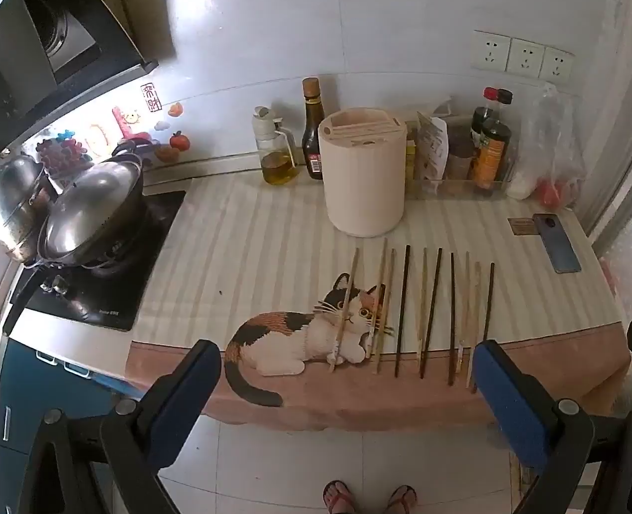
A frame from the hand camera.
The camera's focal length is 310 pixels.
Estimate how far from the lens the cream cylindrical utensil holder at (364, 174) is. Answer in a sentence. The camera is 42.8 centimetres from the cream cylindrical utensil holder at (364, 174).
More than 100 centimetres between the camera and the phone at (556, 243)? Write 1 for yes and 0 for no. 0
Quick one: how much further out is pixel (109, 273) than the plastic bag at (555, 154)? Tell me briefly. Roughly 14.1 centimetres farther from the camera.
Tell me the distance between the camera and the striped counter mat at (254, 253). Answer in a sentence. The depth is 55.8 centimetres.
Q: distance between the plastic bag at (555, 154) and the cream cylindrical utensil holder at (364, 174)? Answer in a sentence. I get 39.3 centimetres.
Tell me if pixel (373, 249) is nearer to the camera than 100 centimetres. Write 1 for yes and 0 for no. 1
